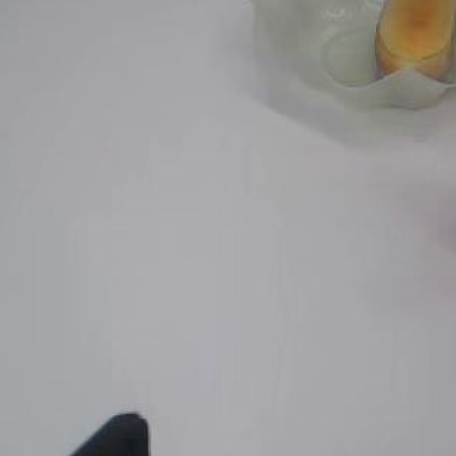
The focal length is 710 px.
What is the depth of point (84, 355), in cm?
39.6
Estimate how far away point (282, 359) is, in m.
0.40
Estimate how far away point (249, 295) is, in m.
0.42
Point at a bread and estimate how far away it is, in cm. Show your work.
Position in the image: (416, 34)
Endpoints: (381, 17), (455, 23)
Size in pixels = sqrt((455 - 381)**2 + (23 - 17)**2) = 74 px
Actual size ~ 5.2 cm
Depth = focal length * actual size / size in pixels = 710 * 5.2 / 74 = 49.9 cm
